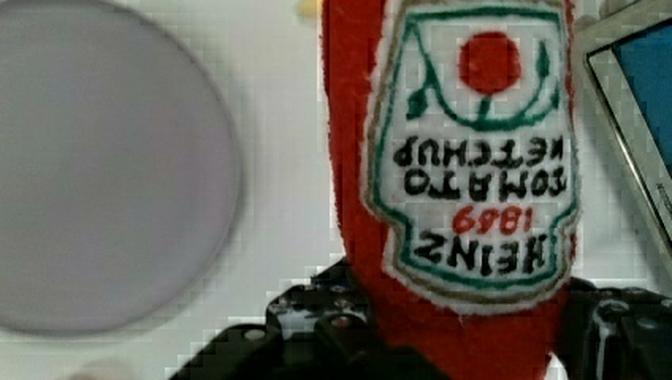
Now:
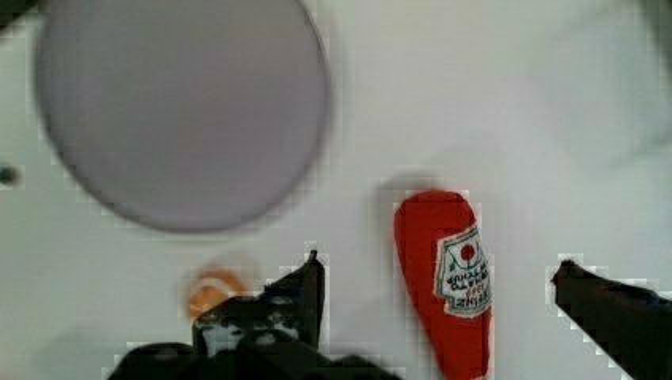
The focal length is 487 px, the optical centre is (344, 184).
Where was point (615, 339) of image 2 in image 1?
on the gripper
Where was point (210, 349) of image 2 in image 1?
on the gripper
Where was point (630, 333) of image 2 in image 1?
on the gripper
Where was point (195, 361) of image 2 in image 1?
on the gripper
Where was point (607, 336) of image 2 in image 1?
on the gripper
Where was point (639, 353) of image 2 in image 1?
on the gripper
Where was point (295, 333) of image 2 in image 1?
on the gripper
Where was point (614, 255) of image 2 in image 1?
out of view
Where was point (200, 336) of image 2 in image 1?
on the gripper
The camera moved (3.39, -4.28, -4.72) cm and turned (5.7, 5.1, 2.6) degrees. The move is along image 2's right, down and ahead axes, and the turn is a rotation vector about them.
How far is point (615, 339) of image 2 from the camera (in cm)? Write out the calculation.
Match in image 1: it moves with the camera, so can't triangulate
Depth by eye ≈ 13.6 cm
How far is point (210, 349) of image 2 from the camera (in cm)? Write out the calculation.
Match in image 1: it moves with the camera, so can't triangulate
Depth by eye ≈ 10.8 cm
